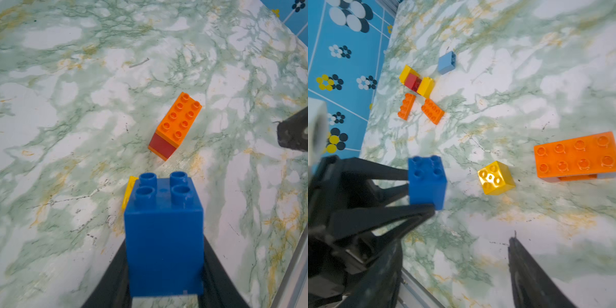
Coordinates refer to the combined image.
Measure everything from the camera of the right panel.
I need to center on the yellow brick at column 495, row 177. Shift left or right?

right

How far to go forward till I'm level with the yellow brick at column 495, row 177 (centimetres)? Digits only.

12.3

